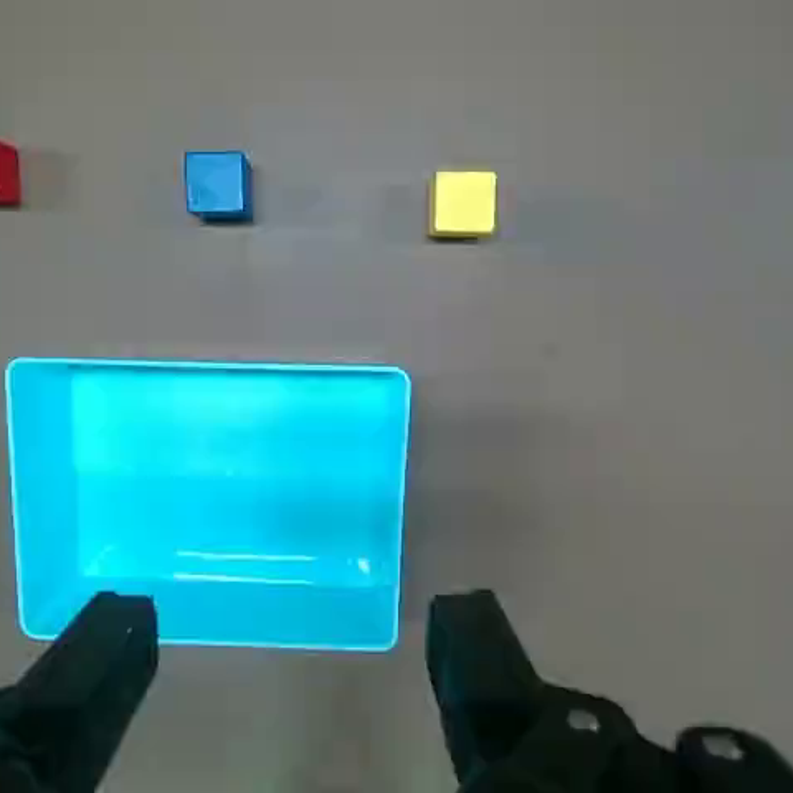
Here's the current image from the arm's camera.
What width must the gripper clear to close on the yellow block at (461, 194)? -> 0.052 m
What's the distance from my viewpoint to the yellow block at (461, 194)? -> 0.526 m
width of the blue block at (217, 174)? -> 0.053 m
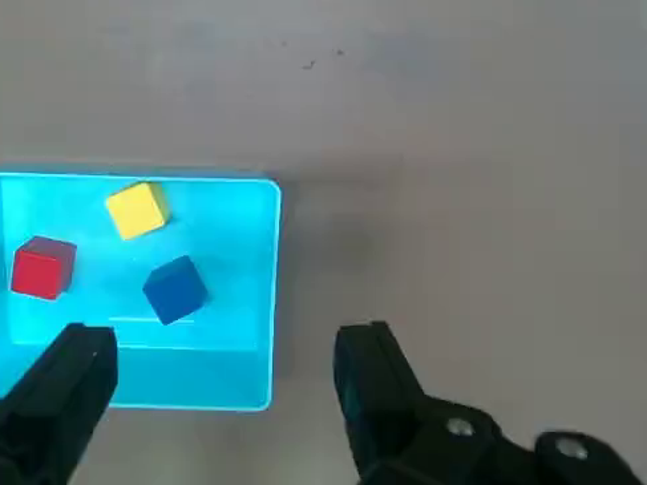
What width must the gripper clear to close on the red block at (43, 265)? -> 0.060 m
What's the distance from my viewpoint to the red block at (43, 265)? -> 0.542 m
